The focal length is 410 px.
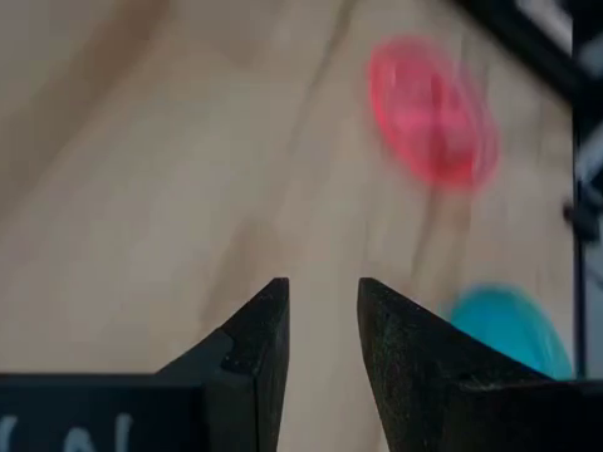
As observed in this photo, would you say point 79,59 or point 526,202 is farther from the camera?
point 526,202

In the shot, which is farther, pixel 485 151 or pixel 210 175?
pixel 485 151

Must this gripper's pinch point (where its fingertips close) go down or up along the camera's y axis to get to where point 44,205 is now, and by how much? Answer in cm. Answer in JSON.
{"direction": "up", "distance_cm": 3.1}

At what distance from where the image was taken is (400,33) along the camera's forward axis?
415mm

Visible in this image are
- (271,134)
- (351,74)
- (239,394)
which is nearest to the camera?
(239,394)

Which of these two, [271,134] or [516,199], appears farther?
[516,199]

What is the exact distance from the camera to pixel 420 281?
32.3 cm

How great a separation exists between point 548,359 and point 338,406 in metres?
0.21

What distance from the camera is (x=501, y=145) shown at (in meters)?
0.44

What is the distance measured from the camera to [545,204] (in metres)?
0.45

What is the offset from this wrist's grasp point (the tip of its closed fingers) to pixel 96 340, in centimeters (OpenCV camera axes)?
(-11.3, 3.9, 9.5)

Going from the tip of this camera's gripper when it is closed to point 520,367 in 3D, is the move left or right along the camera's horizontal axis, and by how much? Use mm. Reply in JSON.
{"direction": "right", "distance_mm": 26}

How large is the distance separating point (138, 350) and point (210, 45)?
0.22 meters

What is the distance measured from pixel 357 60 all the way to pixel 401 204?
0.14 meters

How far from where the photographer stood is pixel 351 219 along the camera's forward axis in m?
0.31

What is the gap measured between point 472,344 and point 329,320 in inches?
8.23

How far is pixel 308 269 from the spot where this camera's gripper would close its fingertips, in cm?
16.8

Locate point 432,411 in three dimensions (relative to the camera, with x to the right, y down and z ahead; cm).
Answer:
(2.1, 2.9, 6.4)

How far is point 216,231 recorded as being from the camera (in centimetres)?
25.4

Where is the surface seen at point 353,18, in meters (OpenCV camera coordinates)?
(0.049, -0.197, 0.387)

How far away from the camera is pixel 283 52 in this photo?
33.0 cm

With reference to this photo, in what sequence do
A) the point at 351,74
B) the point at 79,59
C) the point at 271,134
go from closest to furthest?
the point at 79,59 < the point at 271,134 < the point at 351,74

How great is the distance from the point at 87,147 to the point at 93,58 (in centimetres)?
6.3

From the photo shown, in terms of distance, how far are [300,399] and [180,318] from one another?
0.09 metres

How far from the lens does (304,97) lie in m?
0.33

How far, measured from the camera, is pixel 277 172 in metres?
0.29

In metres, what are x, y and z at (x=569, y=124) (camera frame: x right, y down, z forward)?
(0.348, -0.131, 0.533)
